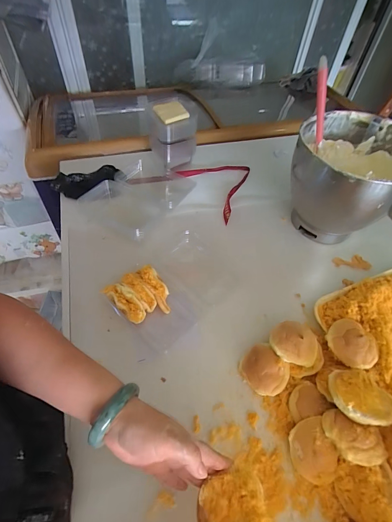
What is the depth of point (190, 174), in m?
0.767
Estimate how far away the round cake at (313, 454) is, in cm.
39.8
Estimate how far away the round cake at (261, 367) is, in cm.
46.9
